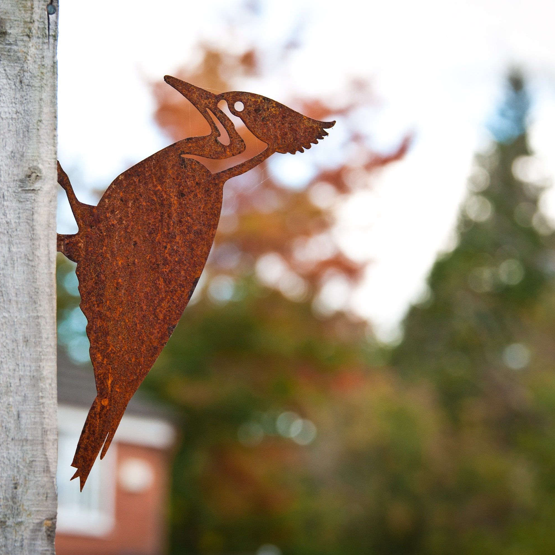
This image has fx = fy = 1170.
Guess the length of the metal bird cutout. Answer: I make the metal bird cutout about 26.7cm.
